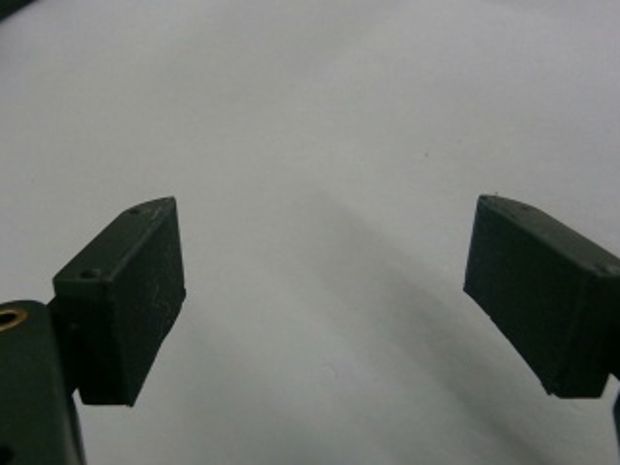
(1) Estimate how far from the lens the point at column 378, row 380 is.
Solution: Depth: 0.131 m.
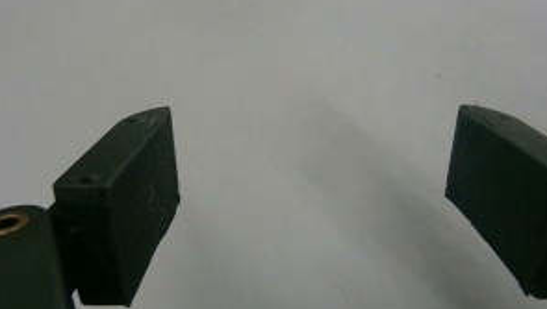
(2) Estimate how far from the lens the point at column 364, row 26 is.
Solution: Depth: 0.173 m.
